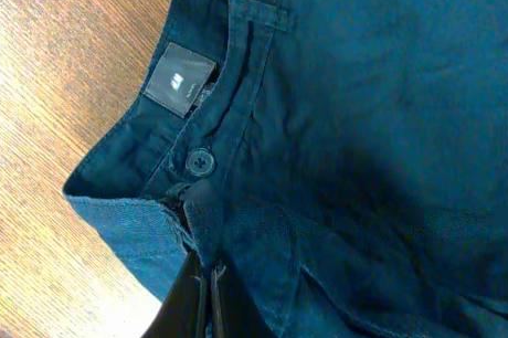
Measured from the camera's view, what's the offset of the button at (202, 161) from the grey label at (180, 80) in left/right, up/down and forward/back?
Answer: Right: 0.5 inches, down: 2.0 inches, forward: 0.2 inches
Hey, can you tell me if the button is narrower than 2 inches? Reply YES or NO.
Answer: YES
